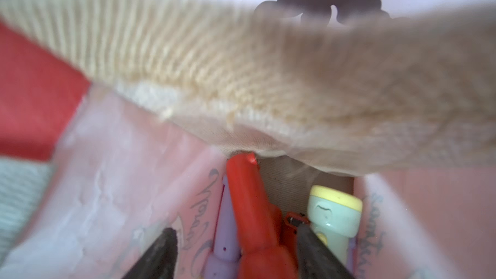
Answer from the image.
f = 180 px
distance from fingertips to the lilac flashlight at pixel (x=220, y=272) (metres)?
0.132
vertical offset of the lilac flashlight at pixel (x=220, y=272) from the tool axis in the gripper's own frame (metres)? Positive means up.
-0.121
